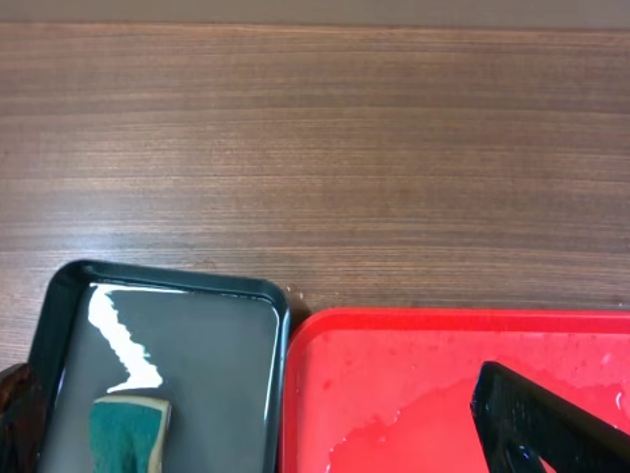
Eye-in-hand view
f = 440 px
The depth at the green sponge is 30.2 cm.
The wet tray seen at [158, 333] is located 27.0 cm from the end effector's fingertips.
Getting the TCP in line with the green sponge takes 9.0 cm left and 17.7 cm down.
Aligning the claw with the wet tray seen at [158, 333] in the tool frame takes 8.1 cm left and 15.4 cm down.
